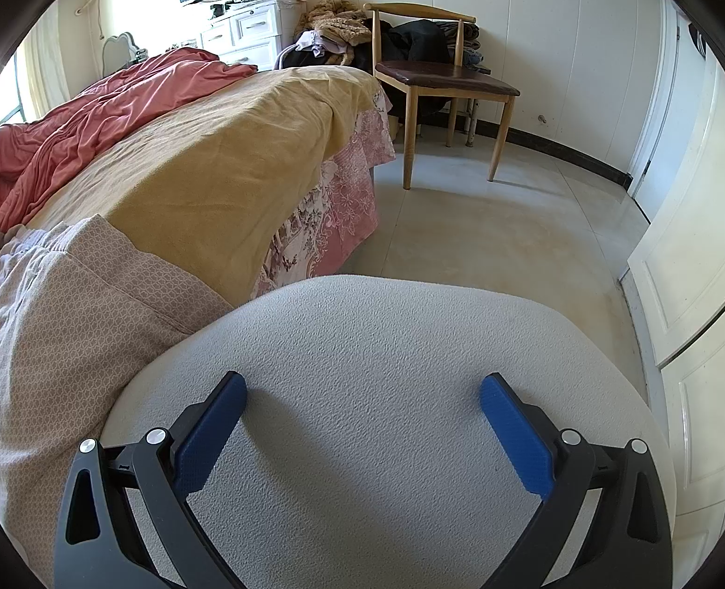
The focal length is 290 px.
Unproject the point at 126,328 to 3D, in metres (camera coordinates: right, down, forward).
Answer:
(-0.140, 0.020, 0.126)

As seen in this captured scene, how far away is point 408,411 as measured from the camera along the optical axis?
0.109 meters

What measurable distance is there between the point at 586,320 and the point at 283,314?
3.365ft

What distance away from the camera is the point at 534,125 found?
4.859 ft

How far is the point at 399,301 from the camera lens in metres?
0.147

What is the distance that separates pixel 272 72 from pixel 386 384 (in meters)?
0.677

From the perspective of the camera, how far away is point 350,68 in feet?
1.538

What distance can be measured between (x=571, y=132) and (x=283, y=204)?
2221mm

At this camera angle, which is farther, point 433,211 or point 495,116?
point 495,116

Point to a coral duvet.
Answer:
(101,112)

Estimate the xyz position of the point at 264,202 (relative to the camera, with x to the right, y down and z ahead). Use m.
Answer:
(-0.093, -0.089, 0.253)

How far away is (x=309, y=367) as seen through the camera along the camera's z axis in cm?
12.3

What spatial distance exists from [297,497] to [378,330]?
0.083 m

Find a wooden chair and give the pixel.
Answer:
[441,79]

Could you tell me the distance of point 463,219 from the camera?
1.044 m

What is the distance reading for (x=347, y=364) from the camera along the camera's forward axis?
4.85 inches

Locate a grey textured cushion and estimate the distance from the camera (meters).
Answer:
(376,363), 0.123 meters

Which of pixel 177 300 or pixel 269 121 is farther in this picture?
pixel 269 121

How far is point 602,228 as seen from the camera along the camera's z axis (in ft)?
3.545

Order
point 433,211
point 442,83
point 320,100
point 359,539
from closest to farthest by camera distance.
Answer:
1. point 359,539
2. point 320,100
3. point 442,83
4. point 433,211
